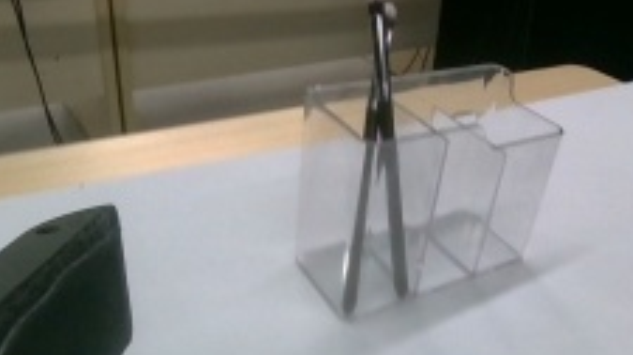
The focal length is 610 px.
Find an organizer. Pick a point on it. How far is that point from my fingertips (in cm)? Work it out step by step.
Where the fingertips would meet: at (401, 229), depth ≈ 11.4 cm
Organizer: at (474, 145), depth ≈ 28.3 cm
Ahead = object depth − fingertip depth = 28.3 − 11.4 = 16.9 cm
Right of the fingertips ≈ 4.8 cm
Down from the fingertips ≈ -2.8 cm
Distance = √(ahead² + right² + down²) = √(16.9² + 4.8² + (-2.8)²) = 17.8 cm
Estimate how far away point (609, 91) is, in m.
0.62
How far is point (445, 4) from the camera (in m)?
1.46
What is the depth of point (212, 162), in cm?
42.2
